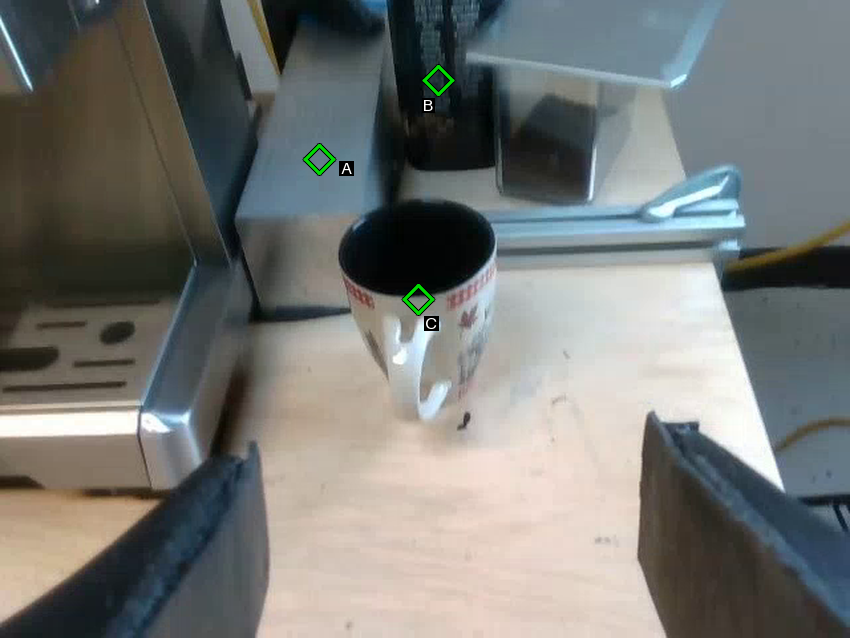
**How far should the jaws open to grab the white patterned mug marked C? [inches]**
2.9 in

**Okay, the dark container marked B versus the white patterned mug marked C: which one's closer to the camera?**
the white patterned mug

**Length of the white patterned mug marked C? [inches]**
4.7 in

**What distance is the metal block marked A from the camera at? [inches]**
20.8 in

